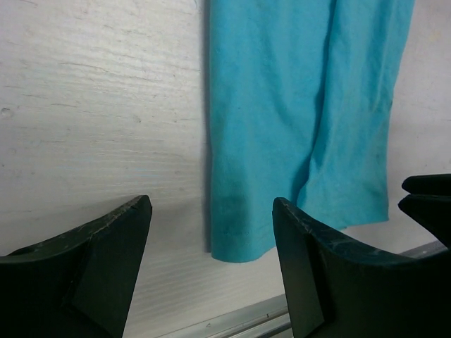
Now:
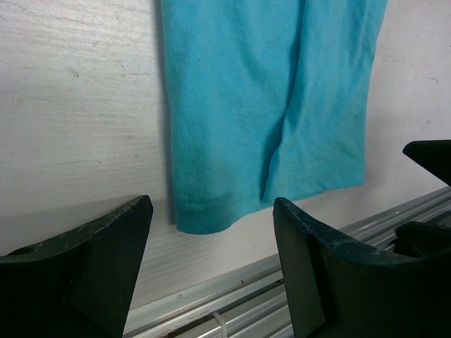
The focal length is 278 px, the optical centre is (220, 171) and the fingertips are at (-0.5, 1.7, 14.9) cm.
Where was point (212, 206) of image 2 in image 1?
[246, 237]
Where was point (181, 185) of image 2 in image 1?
[218, 217]
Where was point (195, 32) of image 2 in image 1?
[236, 85]
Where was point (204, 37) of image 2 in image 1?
[243, 89]
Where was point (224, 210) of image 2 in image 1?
[256, 241]
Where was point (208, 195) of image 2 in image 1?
[242, 226]
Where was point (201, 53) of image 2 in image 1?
[241, 102]
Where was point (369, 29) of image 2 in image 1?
[386, 79]
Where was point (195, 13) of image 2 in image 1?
[236, 70]
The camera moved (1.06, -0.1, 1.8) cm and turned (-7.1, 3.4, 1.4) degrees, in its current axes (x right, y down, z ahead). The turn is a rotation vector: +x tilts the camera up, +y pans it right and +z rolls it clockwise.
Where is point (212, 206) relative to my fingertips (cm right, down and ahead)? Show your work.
In image 1: (246, 237)
Lens distortion: small
Corrected for the turn = (246, 237) rotated by (7.1, -3.4, -1.4) degrees = (230, 201)
Disparity in x = 230 - 212 = 18 px
Pixels from centre = 230 - 220 = 10 px
Depth = (focal length * move right - pixels from centre * move ahead) / disparity = (278 * 1.06 - 10 * 1.8) / 18 = (294.68 - 18) / 18 = 276.68 / 18 = 15.4 cm
Right of the camera = (x - centre x) * depth / focal length = (212 - 220) * 15.4 / 278 = -0.4 cm
Down from the camera = (y - centre y) * depth / focal length = (206 - 171) * 15.4 / 278 = 1.9 cm
Offset = (right, down, depth) - fingertips = (-0.4, 1.9, 15.4) - (-0.5, 1.7, 14.9) = (0.1, 0.2, 0.5) cm
Would the fingertips close on that exact spot? yes
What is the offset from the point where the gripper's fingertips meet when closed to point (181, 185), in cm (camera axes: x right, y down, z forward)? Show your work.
In image 1: (218, 217)
Lens distortion: small
Corrected for the turn = (218, 217) rotated by (7.1, -3.4, -1.4) degrees = (202, 182)
Disparity in x = 202 - 181 = 21 px
Pixels from centre = 202 - 220 = -18 px
Depth = (focal length * move right - pixels from centre * move ahead) / disparity = (278 * 1.06 - (-18) * 1.8) / 21 = (294.68 - (-32.4)) / 21 = 327.08 / 21 = 15.6 cm
Right of the camera = (x - centre x) * depth / focal length = (181 - 220) * 15.6 / 278 = -2.2 cm
Down from the camera = (y - centre y) * depth / focal length = (185 - 171) * 15.6 / 278 = 0.8 cm
Offset = (right, down, depth) - fingertips = (-2.2, 0.8, 15.6) - (-0.5, 1.7, 14.9) = (-1.7, -0.9, 0.7) cm
Would the fingertips close on that exact spot? maybe
